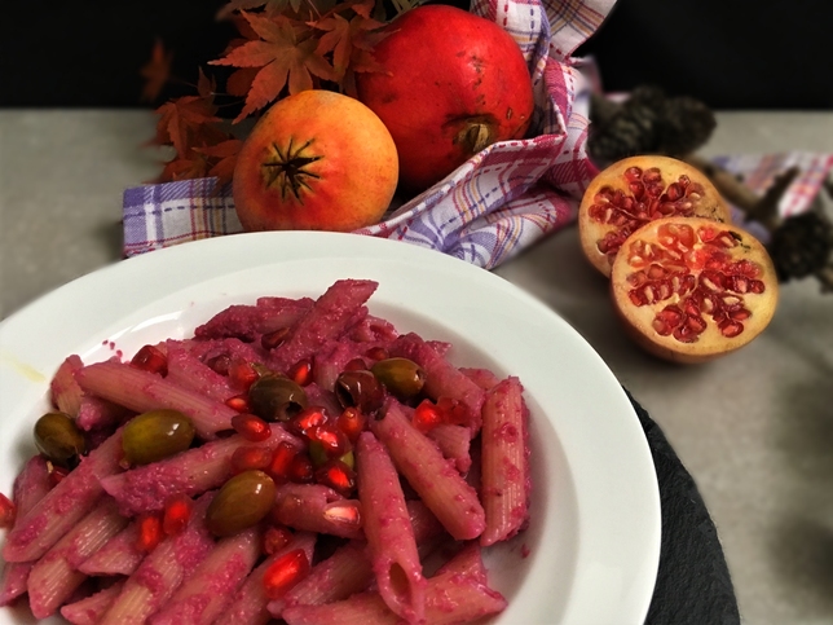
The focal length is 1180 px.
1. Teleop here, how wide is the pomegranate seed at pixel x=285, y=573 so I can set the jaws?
around 0.008 m
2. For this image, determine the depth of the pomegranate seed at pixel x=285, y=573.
around 0.303 m
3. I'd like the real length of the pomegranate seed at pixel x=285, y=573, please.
around 0.015 m
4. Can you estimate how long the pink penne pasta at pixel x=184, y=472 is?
around 0.050 m
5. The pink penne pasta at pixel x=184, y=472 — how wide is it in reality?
around 0.012 m
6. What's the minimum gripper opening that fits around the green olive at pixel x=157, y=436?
around 0.013 m
